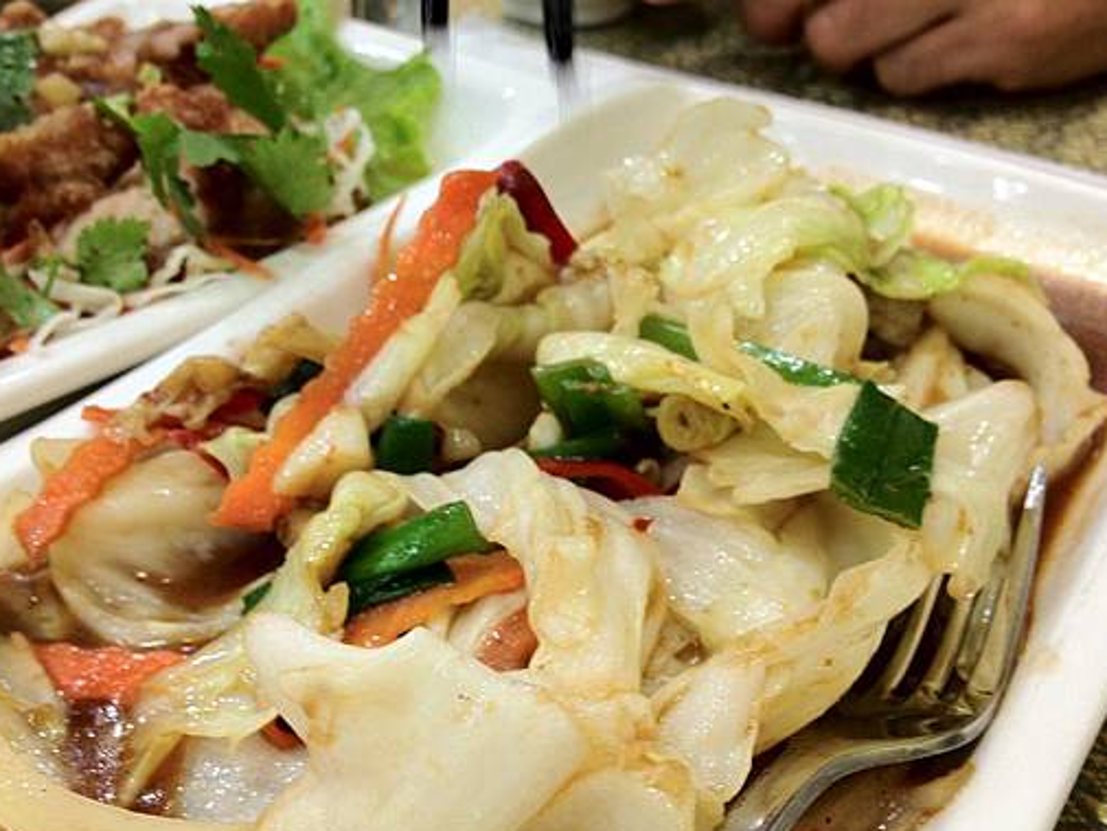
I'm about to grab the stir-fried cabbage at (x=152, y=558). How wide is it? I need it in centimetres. That'd be about 4.1 cm.
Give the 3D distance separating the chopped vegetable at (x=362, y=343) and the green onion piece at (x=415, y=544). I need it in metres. Estimated: 0.065 m.
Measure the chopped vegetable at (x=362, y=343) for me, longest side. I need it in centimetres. It's about 9.4 cm long.
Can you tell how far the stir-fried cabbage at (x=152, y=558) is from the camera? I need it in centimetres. About 41.0 cm.
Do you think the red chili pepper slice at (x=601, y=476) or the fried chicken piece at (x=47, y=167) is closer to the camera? I'd say the red chili pepper slice.
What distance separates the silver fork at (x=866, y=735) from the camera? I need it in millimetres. It's 372 mm away.
